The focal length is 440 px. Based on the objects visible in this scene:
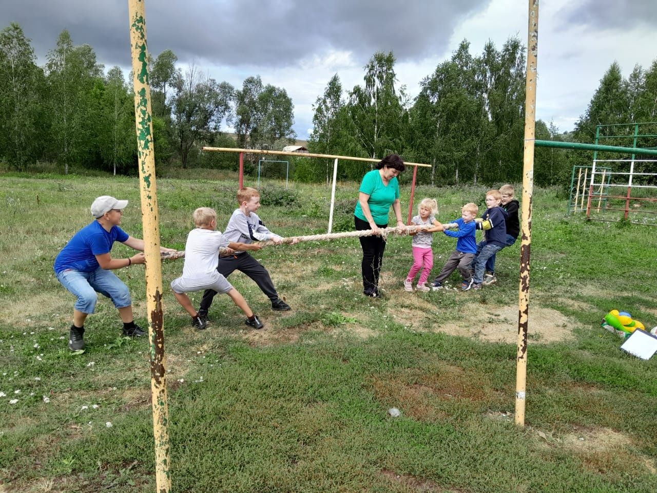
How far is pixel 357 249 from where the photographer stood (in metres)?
9.17

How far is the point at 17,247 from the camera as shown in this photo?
8.07 meters

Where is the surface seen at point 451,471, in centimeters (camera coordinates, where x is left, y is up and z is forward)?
(-74, -135, 263)

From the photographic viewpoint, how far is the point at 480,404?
11.2ft

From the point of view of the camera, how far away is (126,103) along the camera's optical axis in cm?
3669

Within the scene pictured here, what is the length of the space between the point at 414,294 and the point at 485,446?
364 centimetres

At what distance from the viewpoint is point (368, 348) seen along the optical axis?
173 inches

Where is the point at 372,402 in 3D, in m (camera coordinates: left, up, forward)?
(-0.34, -1.20, 3.38)

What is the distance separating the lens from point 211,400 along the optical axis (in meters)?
3.28

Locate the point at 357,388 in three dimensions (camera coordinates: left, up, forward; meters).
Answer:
(-0.24, -1.16, 3.58)

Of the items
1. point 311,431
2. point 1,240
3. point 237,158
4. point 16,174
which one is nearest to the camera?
point 311,431

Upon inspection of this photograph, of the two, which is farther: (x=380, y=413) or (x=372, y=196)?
(x=372, y=196)

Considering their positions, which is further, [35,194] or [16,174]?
[16,174]

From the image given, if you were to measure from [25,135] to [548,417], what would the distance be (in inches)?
1408

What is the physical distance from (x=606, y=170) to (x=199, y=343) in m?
22.0

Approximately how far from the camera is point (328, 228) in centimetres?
1071

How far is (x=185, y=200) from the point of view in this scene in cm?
1448

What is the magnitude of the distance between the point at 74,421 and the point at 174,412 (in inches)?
27.2

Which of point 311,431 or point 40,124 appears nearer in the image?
point 311,431

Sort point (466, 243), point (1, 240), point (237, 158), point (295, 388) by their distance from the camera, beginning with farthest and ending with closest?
1. point (237, 158)
2. point (1, 240)
3. point (466, 243)
4. point (295, 388)

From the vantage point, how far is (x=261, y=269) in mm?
5297

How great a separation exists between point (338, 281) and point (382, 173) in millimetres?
2004

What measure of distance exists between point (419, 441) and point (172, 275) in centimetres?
513
